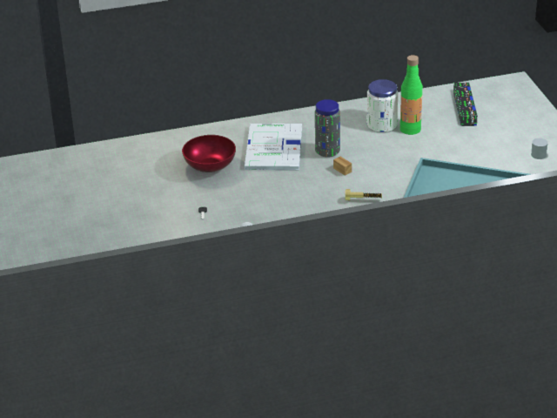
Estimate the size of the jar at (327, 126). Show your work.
Actual size ≈ 15.8 cm
Edge pixels: (327, 99), (327, 156)
Size in the image = 156 - 99 = 57 px
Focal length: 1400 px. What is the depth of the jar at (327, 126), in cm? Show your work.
Distance = focal length · actual size / size in the image = 1400 · 15.8 / 57 = 388.1 cm
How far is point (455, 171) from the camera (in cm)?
379.5
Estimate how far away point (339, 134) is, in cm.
385.6
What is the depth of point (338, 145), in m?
3.870
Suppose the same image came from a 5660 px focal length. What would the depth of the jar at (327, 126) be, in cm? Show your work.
Distance = focal length · actual size / size in the image = 5660 · 15.8 / 57 = 1568.9 cm
